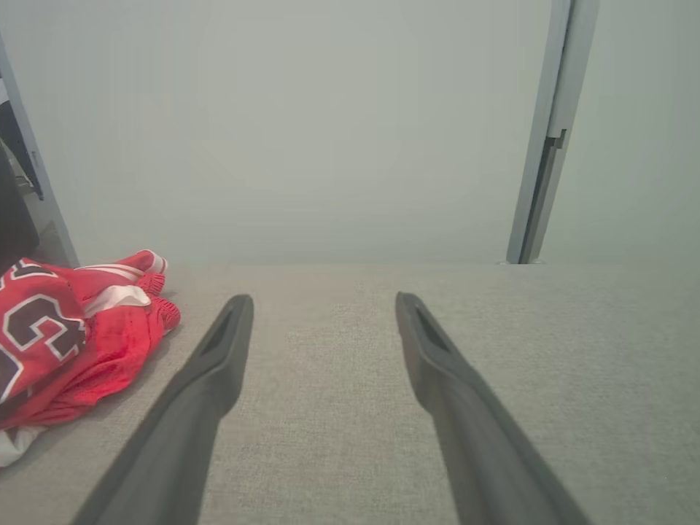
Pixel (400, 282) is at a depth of 0.42 m.
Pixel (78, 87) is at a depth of 0.61 m.
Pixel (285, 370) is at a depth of 0.29 m.
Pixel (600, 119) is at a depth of 0.64 m.
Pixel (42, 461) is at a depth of 0.22 m.
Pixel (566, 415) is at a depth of 0.24 m.
